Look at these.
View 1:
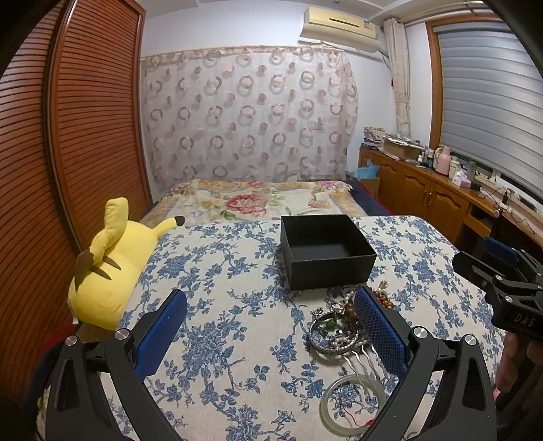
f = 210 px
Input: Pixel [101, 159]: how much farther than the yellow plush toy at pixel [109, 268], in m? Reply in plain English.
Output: Roughly 0.244 meters.
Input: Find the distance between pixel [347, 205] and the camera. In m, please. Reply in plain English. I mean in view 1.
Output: About 1.234 meters.
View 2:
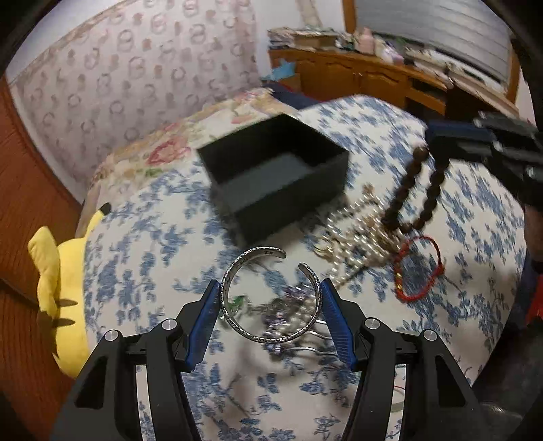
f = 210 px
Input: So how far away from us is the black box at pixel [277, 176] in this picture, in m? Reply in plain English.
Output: 0.262 meters.
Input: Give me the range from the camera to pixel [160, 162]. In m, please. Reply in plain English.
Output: 0.889 meters from the camera.
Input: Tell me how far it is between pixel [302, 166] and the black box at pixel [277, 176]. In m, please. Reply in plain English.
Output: It comes to 0.037 meters.
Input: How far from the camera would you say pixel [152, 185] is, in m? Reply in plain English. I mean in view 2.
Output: Maybe 0.301 meters.
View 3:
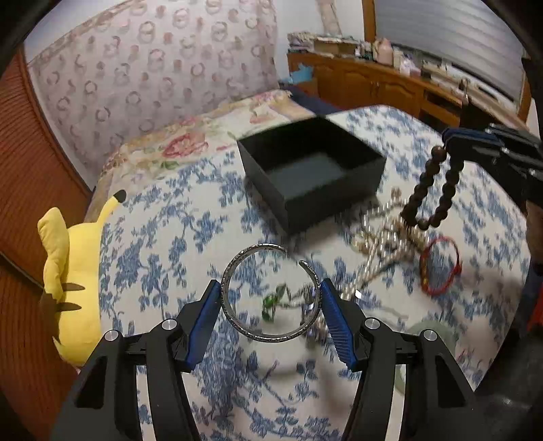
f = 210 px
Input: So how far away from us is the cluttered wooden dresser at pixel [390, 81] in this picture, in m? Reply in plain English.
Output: Its depth is about 0.972 meters.
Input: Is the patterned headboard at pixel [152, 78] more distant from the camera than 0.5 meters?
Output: yep
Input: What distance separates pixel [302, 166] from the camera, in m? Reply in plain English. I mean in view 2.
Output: Roughly 0.265 meters from the viewpoint.
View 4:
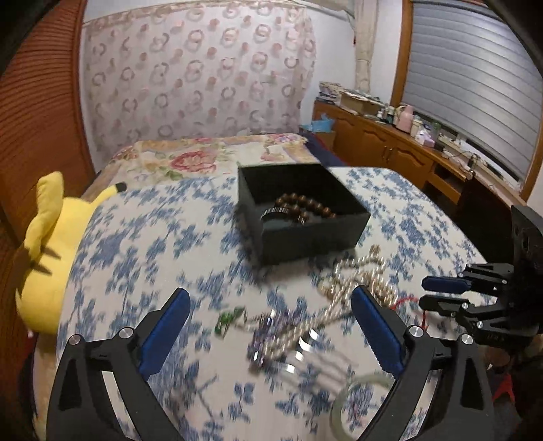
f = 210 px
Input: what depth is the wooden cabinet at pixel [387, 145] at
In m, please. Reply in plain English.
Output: Looks like 1.314 meters.
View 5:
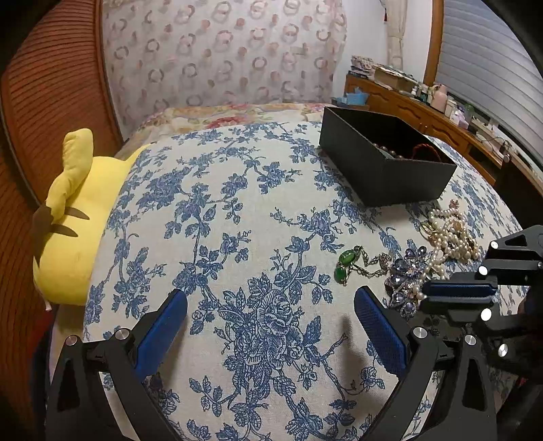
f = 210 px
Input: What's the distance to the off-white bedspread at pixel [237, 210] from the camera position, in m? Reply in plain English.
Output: I'd estimate 0.177 meters.
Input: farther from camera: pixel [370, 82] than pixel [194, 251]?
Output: yep
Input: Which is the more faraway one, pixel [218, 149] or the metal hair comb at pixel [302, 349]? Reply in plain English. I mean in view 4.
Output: Pixel [218, 149], it's more distant.
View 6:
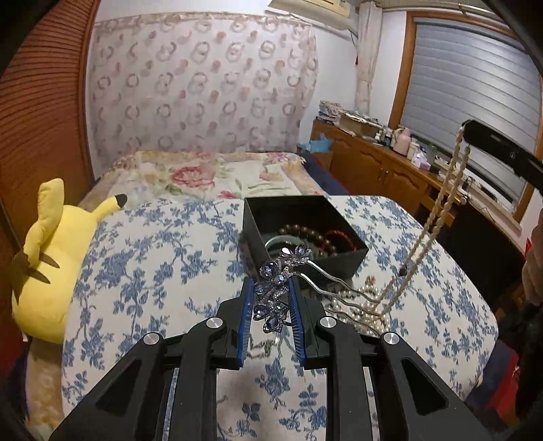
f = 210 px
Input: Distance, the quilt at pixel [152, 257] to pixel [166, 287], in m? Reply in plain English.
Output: They're about 0.055 meters apart.
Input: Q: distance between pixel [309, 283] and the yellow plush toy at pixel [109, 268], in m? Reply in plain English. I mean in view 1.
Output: 0.521 meters
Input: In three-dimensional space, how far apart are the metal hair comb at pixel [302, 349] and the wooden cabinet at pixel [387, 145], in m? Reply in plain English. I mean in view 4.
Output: Looks like 1.622 meters.
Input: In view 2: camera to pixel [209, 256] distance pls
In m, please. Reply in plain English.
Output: I'd say 0.210 meters.
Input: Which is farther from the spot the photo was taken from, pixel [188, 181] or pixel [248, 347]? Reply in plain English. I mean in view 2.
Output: Pixel [188, 181] lies farther out.
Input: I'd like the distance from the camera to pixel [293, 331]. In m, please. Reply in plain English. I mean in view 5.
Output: I'd estimate 0.114 meters.
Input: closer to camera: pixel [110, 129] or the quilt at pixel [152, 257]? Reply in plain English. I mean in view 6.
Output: Pretty sure it's the quilt at pixel [152, 257].
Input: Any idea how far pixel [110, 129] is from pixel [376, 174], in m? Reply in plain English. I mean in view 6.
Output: Estimated: 2.464 meters.
